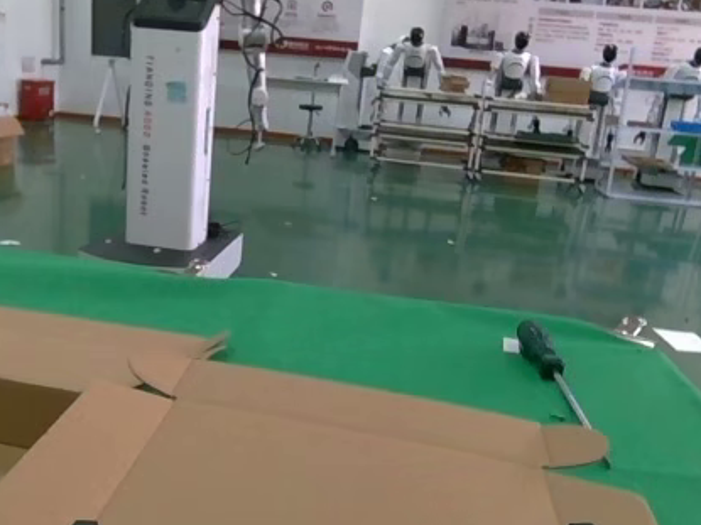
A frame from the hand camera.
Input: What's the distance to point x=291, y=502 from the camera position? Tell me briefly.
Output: From where the picture was taken, point x=291, y=502 is about 0.38 metres away.
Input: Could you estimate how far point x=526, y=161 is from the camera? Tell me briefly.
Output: The camera sees point x=526, y=161 at a depth of 6.22 metres.
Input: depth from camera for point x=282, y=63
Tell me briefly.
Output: The z-distance from the camera to point x=282, y=63 is 6.52 metres.
